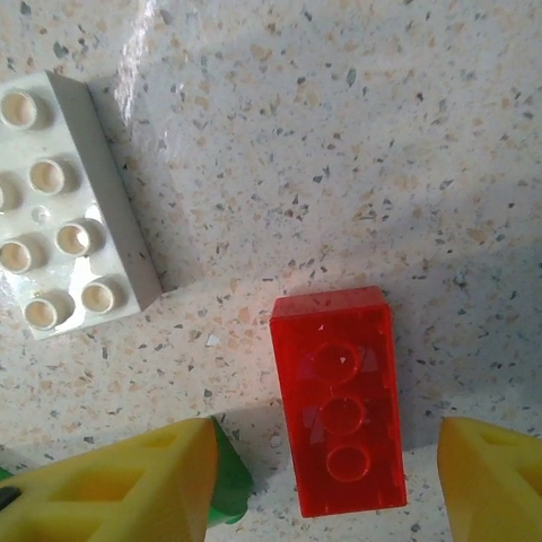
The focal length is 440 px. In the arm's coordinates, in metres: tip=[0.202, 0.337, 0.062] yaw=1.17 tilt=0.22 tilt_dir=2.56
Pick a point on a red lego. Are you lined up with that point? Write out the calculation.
Red lego: at (339, 416)
Where the gripper would land: (321, 378)
Gap right in the image ≈ 0.005 m
Gap up in the image ≈ -0.011 m
Image right, in the arm's axes = (cos(yaw), sin(yaw)) = (cos(1.17), sin(1.17)) = (0.390, 0.921)
Image up, in the arm's axes = (-sin(yaw), cos(yaw)) = (-0.921, 0.390)
Move = gap right · image right + gap up · image up = 0.005 · (0.390, 0.921) + (-0.011) · (-0.921, 0.390) = (0.012, 0.000) m
Target = tip + move = (0.202, 0.337) + (0.012, 0.000) = (0.214, 0.337) m
Distance to move = √(0.012² + 0.000²) = 0.012 m
Lined up (within 0.02 m)? 0.012 < 0.02, so yes
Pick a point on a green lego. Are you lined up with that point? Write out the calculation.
Green lego: at (229, 492)
Where the gripper would land: (321, 378)
Gap right in the image ≈ -0.029 m
Gap up in the image ≈ -0.044 m
Image right, in the arm's axes = (cos(yaw), sin(yaw)) = (cos(1.17), sin(1.17)) = (0.390, 0.921)
Image up, in the arm's axes = (-sin(yaw), cos(yaw)) = (-0.921, 0.390)
Move = gap right · image right + gap up · image up = -0.029 · (0.390, 0.921) + (-0.044) · (-0.921, 0.390) = (0.029, -0.044) m
Target = tip + move = (0.202, 0.337) + (0.029, -0.044) = (0.231, 0.293) m
Distance to move = √(0.029² + (-0.044)²) = 0.053 m
Lined up (within 0.02 m)? 0.053 ≥ 0.02, so no
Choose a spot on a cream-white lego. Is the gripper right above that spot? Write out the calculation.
Cream-white lego: at (53, 203)
Where the gripper would land: (321, 378)
Gap right in the image ≈ -0.070 m
Gap up in the image ≈ 0.047 m
Image right, in the arm's axes = (cos(yaw), sin(yaw)) = (cos(1.17), sin(1.17)) = (0.390, 0.921)
Image up, in the arm's axes = (-sin(yaw), cos(yaw)) = (-0.921, 0.390)
Move = gap right · image right + gap up · image up = -0.070 · (0.390, 0.921) + 0.047 · (-0.921, 0.390) = (-0.071, -0.046) m
Target = tip + move = (0.202, 0.337) + (-0.071, -0.046) = (0.131, 0.291) m
Distance to move = √((-0.071)² + (-0.046)²) = 0.085 m
Lined up (within 0.02 m)? 0.085 ≥ 0.02, so no
